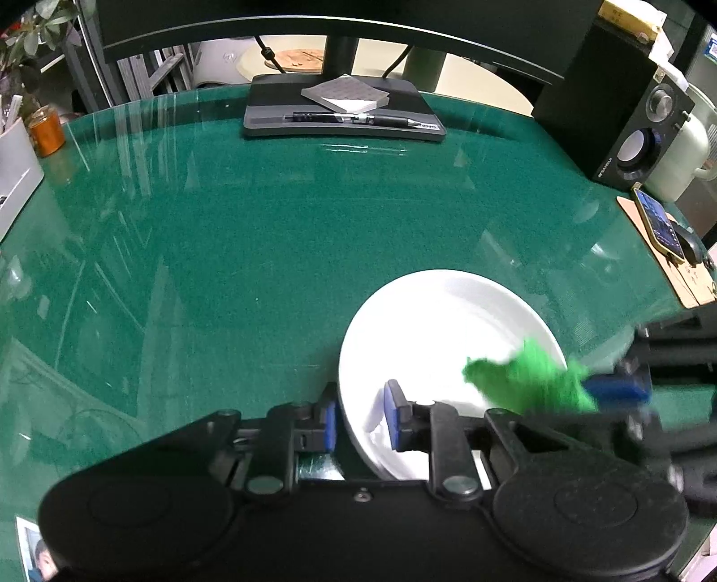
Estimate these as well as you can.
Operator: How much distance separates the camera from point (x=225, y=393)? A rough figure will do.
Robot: 6 inches.
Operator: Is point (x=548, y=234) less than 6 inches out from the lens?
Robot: No.
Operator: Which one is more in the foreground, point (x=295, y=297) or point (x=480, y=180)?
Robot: Point (x=295, y=297).
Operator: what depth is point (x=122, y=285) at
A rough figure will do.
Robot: 7 inches.
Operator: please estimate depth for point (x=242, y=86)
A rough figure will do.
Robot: 14 inches.
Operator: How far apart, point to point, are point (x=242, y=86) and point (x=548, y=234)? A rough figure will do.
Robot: 17 inches.
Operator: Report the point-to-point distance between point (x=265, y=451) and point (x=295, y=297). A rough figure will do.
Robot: 5 inches.
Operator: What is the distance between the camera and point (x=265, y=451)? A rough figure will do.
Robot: 3 inches.
